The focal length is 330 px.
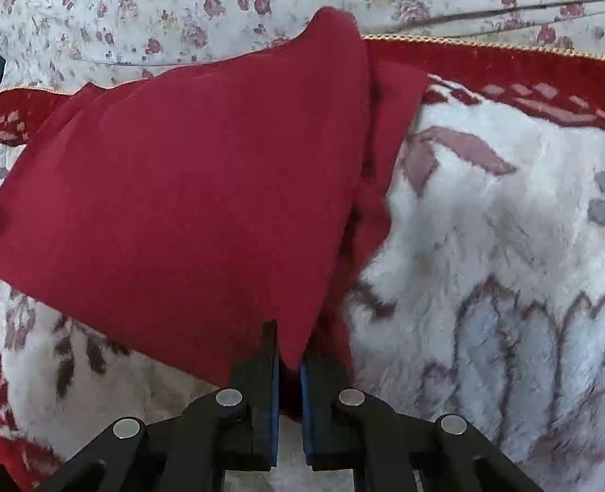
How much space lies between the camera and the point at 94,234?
16.2cm

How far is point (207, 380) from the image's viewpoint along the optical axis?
0.13 meters

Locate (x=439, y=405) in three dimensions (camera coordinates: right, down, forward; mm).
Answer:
(53, 60, 108)

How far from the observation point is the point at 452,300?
12.7cm

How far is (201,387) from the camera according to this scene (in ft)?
0.44

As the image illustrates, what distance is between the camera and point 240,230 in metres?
0.14

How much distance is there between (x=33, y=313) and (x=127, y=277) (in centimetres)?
13.1

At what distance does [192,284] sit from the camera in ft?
0.46

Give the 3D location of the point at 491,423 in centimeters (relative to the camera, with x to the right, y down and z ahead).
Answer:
(7.5, 6.8, 9.9)

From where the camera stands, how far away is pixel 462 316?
0.12m

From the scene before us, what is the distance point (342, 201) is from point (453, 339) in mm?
72

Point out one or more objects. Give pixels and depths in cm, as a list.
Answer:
- dark red cloth garment (192, 199): 15.1 cm
- plush white floral blanket (531, 226): 13.9 cm

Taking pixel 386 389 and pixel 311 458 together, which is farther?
pixel 386 389

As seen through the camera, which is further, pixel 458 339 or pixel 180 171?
pixel 180 171

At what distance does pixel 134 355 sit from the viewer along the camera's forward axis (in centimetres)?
15.1

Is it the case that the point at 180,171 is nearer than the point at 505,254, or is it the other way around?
the point at 505,254

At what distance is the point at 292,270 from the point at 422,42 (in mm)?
292

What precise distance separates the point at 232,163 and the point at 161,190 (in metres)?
0.04
